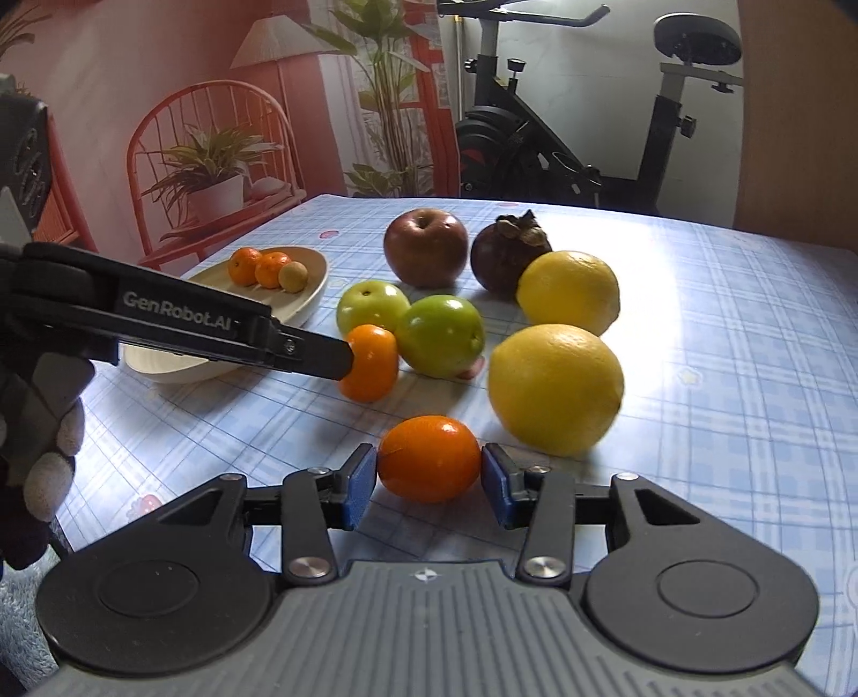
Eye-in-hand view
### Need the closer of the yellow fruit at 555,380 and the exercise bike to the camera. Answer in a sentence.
Between the yellow fruit at 555,380 and the exercise bike, the lens is nearest to the yellow fruit.

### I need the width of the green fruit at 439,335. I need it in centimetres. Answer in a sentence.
In reality, the green fruit at 439,335 is 4.5 cm wide.

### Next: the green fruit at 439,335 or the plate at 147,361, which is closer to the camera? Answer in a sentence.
Of the green fruit at 439,335 and the plate at 147,361, the lower depth value goes to the green fruit.

